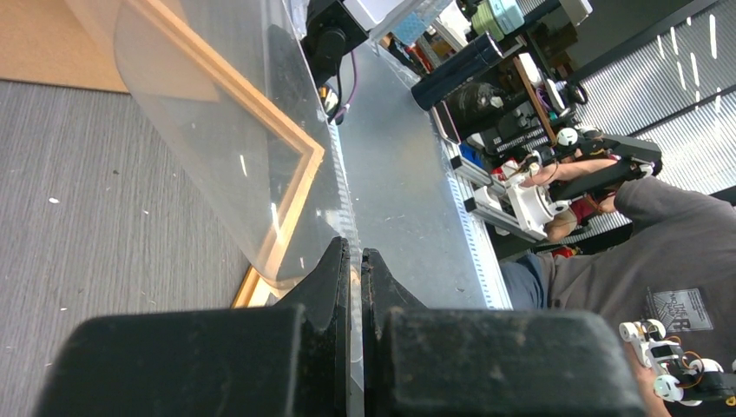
Query: The spot at (471, 89) is how far from the camera? Use a full sentence.
Result: The spot at (471, 89) has a depth from the camera of 10.2 feet.
Query: Am I right that the spot at (596, 159) is closer to the camera than the spot at (102, 201), or not? Return a boolean.
Result: false
Query: How far is the spot at (715, 177) from me, looking through this camera? Use a full sentence.
Result: From the viewpoint of this photo, the spot at (715, 177) is 10.0 feet away.
Query: Tell me how far it is between the spot at (102, 201) and the spot at (715, 177). Use a full sentence.
Result: The 3D distance between the spot at (102, 201) and the spot at (715, 177) comes to 13.5 feet.
Query: Which of the spot at (633, 202) or the spot at (637, 102) is the shorter distance from the camera? Use a full sentence.
Result: For the spot at (633, 202) versus the spot at (637, 102), closer to the camera is the spot at (633, 202).
Query: distance from camera to the spot at (610, 61)? Use a full sentence.
Result: Relative to the camera, the spot at (610, 61) sits at a depth of 12.0 feet.
